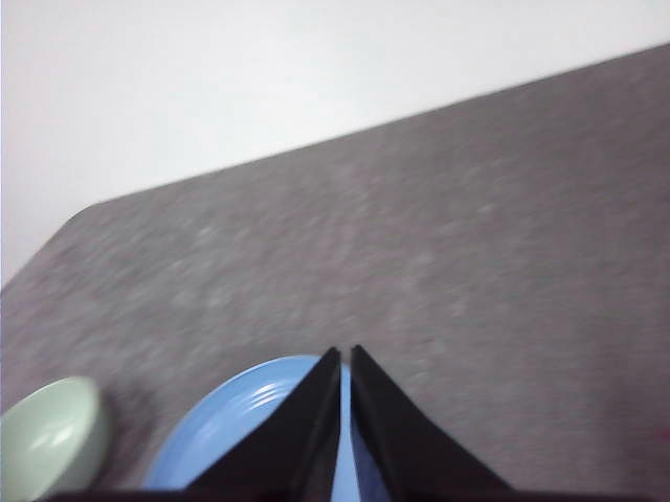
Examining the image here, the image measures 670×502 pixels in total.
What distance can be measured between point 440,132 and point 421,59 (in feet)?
0.361

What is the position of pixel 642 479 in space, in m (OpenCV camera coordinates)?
(0.167, 0.129, 0.263)

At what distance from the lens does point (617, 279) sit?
36.7 cm

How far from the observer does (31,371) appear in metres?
0.594

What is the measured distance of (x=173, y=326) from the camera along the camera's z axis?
0.546 m

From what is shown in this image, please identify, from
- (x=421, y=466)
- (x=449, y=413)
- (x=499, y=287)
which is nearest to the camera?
(x=421, y=466)

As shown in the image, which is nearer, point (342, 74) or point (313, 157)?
point (342, 74)

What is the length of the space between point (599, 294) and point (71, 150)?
0.921 m

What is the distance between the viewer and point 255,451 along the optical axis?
0.075 metres

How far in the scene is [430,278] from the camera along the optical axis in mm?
446

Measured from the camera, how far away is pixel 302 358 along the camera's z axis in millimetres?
394

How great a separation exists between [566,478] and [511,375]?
0.251 ft

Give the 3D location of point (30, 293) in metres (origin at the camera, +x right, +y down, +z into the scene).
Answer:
(-0.507, 0.071, 0.770)

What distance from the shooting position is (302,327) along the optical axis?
46.2 centimetres

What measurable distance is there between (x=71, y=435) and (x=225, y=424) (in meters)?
0.186

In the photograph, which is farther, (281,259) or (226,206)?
(226,206)

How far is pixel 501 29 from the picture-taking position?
621 mm
